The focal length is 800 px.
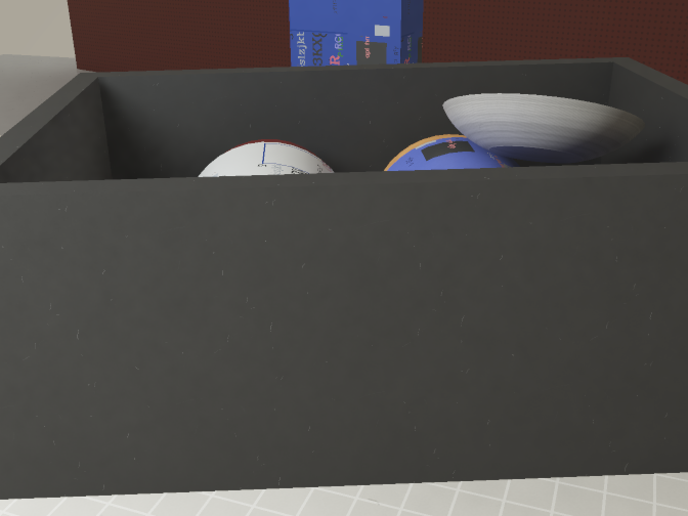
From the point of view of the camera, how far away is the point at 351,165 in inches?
17.53

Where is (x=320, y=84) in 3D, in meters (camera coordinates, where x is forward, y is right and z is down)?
(0.426, -0.012, -0.093)

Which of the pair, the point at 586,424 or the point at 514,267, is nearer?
the point at 514,267

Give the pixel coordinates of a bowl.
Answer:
[542,126]

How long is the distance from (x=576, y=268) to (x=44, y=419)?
19.3 centimetres

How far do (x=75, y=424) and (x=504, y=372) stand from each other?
0.507ft

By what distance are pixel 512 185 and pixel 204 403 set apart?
13.1 centimetres

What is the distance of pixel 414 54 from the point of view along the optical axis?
0.57m

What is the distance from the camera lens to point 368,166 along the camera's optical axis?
0.45m

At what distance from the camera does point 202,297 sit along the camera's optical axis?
10.45 inches

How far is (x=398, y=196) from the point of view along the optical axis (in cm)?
25.5

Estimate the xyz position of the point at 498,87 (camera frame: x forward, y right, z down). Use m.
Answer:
(0.432, 0.083, -0.092)

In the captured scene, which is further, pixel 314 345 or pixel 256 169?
pixel 256 169

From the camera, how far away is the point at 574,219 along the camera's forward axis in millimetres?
262

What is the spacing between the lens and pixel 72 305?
264 mm

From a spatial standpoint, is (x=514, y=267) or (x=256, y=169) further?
(x=256, y=169)

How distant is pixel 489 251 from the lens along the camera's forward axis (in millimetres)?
265

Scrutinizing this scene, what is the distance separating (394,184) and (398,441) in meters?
0.10
